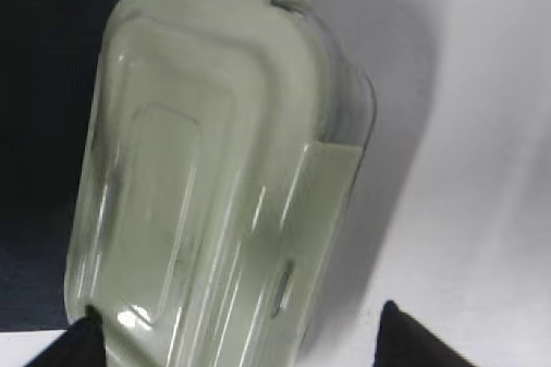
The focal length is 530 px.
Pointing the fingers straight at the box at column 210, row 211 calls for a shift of 0.7 cm left and 1.5 cm up.
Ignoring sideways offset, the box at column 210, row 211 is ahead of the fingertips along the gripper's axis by 4.5 cm.
